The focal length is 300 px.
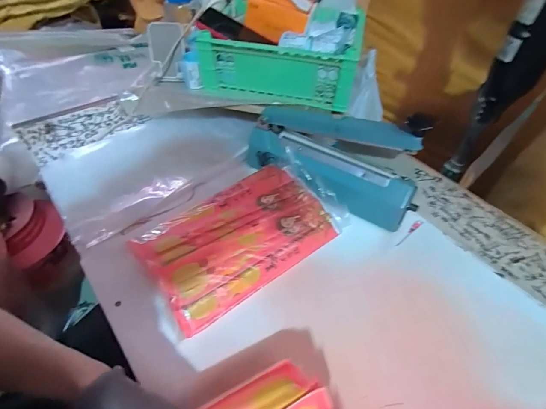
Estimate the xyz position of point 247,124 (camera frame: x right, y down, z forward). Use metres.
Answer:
(-0.056, -0.178, 0.663)

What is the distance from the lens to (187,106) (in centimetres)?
59.0

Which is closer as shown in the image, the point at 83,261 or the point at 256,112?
the point at 83,261

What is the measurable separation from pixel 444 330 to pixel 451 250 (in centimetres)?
13.6

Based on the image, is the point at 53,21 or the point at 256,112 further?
the point at 53,21

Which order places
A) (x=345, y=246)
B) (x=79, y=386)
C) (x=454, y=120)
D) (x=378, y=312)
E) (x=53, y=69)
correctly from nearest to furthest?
(x=79, y=386) → (x=378, y=312) → (x=345, y=246) → (x=454, y=120) → (x=53, y=69)

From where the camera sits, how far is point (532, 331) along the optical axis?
42.1 centimetres

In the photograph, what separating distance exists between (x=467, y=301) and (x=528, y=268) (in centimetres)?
9.6

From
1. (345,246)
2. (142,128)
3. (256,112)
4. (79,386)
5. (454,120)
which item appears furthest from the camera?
(454,120)

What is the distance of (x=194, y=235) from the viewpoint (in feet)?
1.442

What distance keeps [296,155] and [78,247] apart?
39.2cm

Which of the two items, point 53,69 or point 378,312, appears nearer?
point 378,312

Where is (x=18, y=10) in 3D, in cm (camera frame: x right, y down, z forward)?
(-107.1, -81.7, 125.5)

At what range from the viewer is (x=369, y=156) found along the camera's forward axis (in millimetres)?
559

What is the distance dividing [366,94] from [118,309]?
2.277 ft

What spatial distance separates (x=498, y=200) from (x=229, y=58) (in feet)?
1.709

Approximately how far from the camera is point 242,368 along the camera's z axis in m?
0.367

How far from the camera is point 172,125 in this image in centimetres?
68.1

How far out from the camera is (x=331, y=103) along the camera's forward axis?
0.567 metres

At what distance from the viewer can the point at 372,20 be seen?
0.770 m

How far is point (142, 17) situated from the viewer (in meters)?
1.397

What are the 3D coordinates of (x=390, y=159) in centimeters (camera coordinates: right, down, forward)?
(21.0, -8.0, 53.5)

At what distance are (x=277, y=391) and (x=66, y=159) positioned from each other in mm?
581
